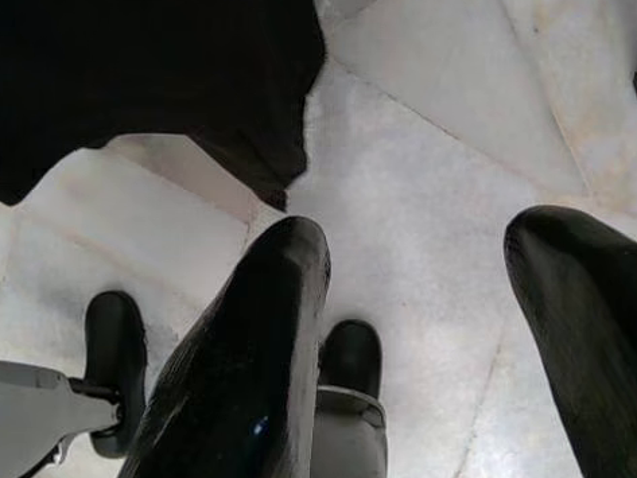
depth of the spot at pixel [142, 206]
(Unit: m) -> 0.657 metres
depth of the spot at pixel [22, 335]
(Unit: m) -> 0.681 metres
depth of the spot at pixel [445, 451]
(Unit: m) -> 0.640 metres
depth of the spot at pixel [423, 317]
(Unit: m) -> 0.631 metres
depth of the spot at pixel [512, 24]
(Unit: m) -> 0.609 metres
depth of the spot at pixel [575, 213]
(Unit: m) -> 0.089 metres
